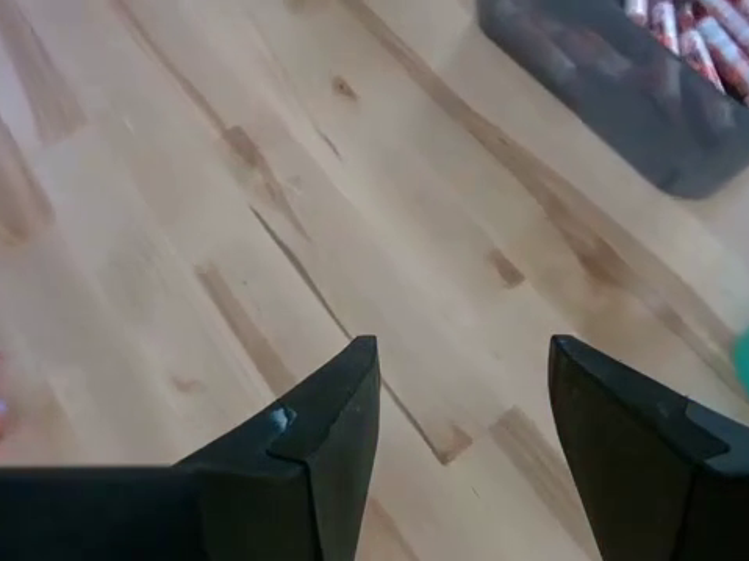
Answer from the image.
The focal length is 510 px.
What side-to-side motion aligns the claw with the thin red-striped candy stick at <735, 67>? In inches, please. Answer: Right: 6.0in.
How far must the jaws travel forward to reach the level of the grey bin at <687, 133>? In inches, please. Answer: 5.8in.
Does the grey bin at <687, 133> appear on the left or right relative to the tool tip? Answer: Right.
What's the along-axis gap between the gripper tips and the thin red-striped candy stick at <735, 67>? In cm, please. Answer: 19.6cm.
